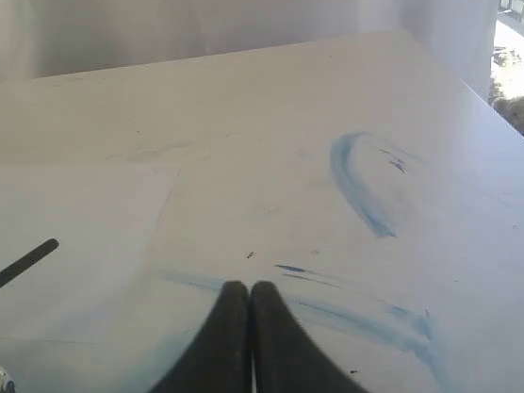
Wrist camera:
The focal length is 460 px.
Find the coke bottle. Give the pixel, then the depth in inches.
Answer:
Not found
lateral offset of the paper at (x=53, y=215) from the gripper fingers?
Answer:
6.6 inches to the left
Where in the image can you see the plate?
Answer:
Not visible
